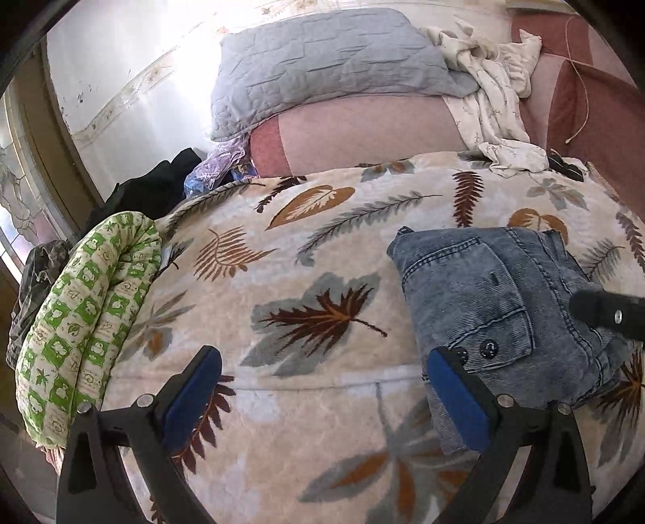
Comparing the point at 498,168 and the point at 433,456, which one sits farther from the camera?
the point at 498,168

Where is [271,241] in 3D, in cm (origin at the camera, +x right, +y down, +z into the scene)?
(-8.2, -5.9, 39.3)

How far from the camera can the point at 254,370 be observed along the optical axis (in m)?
0.233

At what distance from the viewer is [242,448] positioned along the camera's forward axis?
173mm

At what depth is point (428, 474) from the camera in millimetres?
126

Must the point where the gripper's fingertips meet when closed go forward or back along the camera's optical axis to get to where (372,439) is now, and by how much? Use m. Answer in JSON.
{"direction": "forward", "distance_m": 0.032}

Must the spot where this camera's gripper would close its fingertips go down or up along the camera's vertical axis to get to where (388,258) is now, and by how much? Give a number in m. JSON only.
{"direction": "up", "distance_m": 0.058}

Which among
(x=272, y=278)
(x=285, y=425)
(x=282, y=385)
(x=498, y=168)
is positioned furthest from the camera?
(x=498, y=168)

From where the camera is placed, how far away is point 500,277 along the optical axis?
0.155 meters

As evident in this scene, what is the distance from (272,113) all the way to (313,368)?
569mm

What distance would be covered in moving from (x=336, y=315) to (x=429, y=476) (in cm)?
18.5

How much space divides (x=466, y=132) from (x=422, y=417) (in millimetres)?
587

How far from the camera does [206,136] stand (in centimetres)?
72.4

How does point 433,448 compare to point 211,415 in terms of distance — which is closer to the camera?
point 433,448

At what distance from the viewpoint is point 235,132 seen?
0.518 metres

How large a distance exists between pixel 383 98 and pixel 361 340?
537mm

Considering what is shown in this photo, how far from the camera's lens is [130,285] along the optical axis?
0.352m

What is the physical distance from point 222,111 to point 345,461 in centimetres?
68.3

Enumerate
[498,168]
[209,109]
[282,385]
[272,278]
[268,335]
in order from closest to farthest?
[282,385] → [268,335] → [272,278] → [498,168] → [209,109]

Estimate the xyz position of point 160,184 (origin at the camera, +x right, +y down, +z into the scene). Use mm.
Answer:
(-475, -276, 577)

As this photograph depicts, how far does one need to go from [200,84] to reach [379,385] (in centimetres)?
97.9

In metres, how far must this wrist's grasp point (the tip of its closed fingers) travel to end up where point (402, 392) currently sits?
0.107

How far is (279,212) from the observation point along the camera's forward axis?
1.523 ft

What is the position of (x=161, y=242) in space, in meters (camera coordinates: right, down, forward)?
(-0.344, -0.077, 0.446)

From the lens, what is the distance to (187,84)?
0.579 m

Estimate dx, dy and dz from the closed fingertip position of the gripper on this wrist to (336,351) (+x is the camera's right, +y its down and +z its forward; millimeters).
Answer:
(14, 36, 100)

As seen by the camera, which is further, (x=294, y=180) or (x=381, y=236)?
(x=294, y=180)
